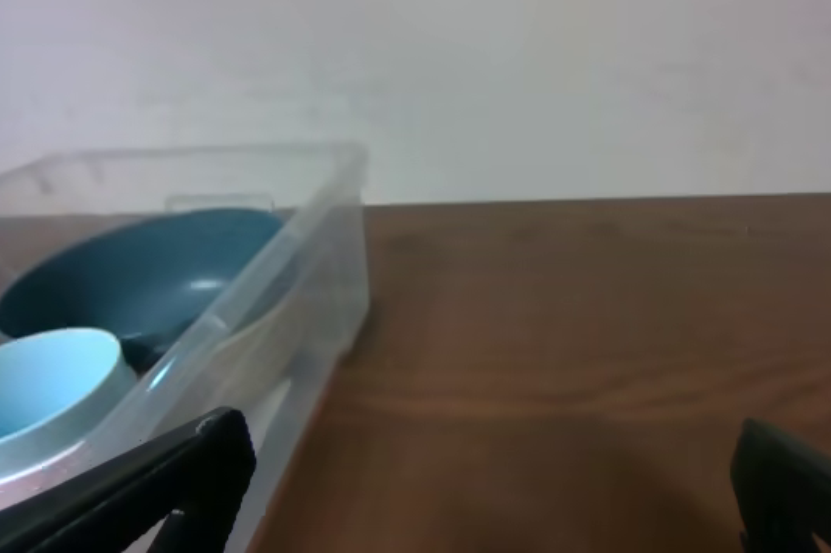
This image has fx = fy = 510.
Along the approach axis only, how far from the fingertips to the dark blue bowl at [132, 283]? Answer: 26 cm
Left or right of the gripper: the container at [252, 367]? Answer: left
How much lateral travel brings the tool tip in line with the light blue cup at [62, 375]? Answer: left by 20 cm
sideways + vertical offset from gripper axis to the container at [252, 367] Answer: left by 12 cm / down by 8 cm
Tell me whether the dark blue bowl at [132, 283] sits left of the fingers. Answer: yes
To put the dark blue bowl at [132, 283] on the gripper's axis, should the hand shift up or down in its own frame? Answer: down
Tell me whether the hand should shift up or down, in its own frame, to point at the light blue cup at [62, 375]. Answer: down
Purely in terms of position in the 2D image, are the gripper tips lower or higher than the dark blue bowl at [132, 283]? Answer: lower
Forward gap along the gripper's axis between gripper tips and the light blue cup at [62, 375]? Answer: 12 cm
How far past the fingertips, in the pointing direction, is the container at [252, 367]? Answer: 14 cm
